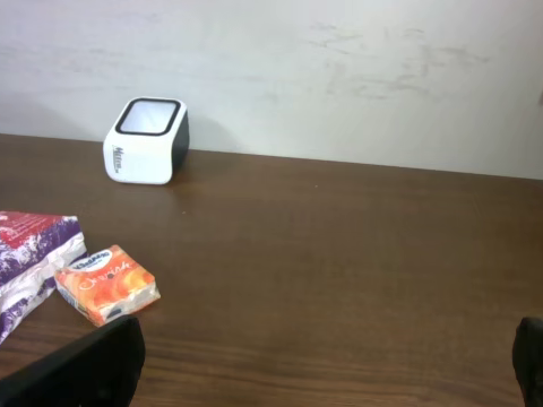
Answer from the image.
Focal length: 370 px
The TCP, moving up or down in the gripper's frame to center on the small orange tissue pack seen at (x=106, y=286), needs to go 4.5 in down.
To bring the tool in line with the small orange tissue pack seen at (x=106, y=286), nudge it left.
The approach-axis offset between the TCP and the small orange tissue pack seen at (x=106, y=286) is 6.6 in.
